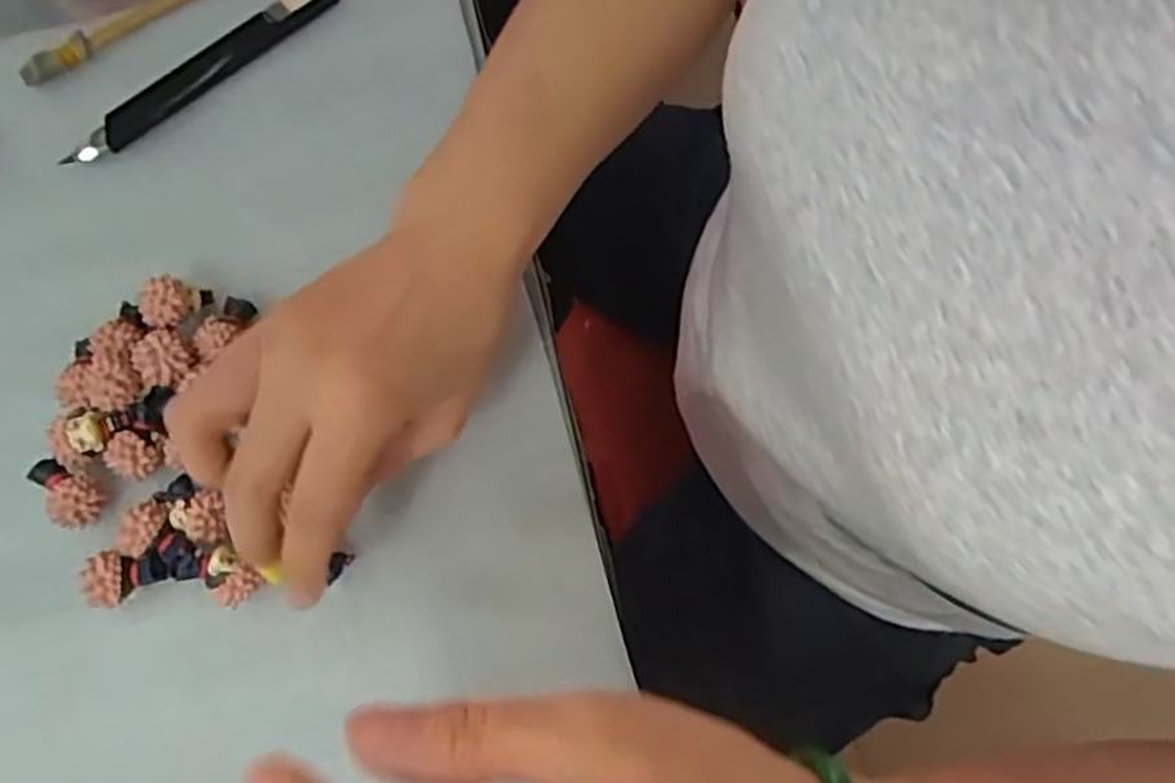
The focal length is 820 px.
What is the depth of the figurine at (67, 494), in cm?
31.4
